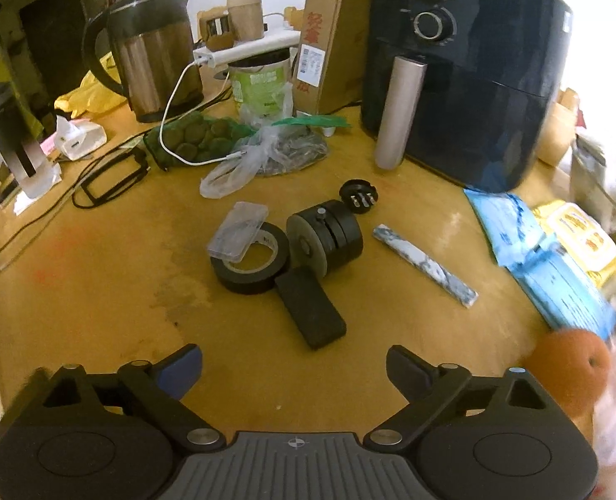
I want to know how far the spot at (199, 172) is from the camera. 0.383m.
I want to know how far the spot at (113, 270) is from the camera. 0.286m.
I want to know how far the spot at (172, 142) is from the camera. 0.376m.
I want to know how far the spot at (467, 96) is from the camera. 0.274m.
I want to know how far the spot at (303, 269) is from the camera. 0.262m.
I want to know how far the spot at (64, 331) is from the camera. 0.238m.
